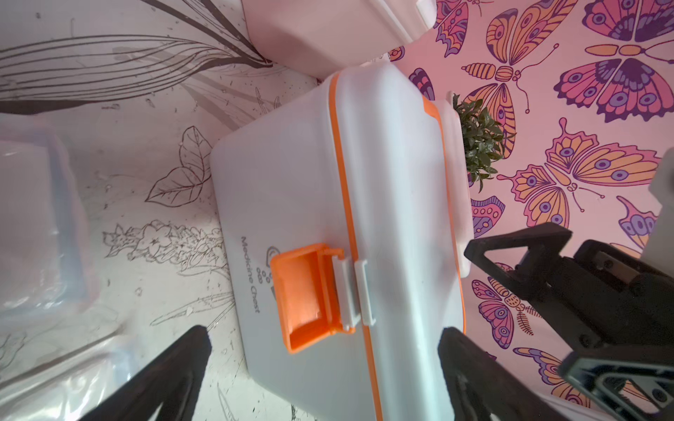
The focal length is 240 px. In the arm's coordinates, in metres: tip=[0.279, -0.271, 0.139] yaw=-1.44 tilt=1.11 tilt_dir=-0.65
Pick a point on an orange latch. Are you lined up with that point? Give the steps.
Orange latch: at (307, 303)
Where the gripper would land if it went straight down: (178, 307)
Gap right in the image: about 0.015 m
Gap up in the image: about 0.009 m
Image right, in the arm's axes = (cos(yaw), sin(yaw)) = (cos(-1.44), sin(-1.44)) = (0.130, -0.991)
Image up, in the arm's axes = (-sin(yaw), cos(yaw)) = (0.991, 0.130)
Move = gap right * image right + gap up * image up = 0.015 * (0.130, -0.991) + 0.009 * (0.991, 0.130) = (0.011, -0.014) m
Goal = tip + move = (0.279, -0.271) + (0.011, -0.014) = (0.290, -0.285) m
Length of the move = sqrt(0.011^2 + (-0.014)^2) = 0.018 m
Lined up (within 0.02 m)? 0.018 < 0.02, so yes
